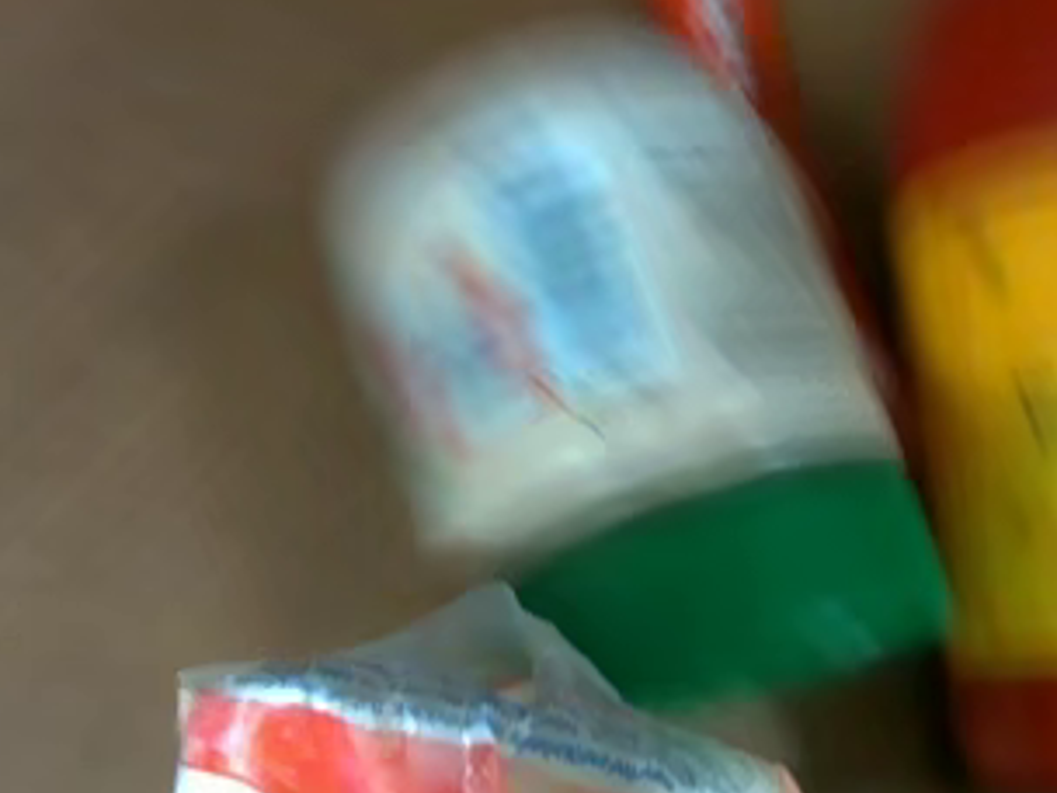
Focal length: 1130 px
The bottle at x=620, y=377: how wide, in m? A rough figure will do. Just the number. 0.07
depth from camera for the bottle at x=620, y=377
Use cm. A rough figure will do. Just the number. 16
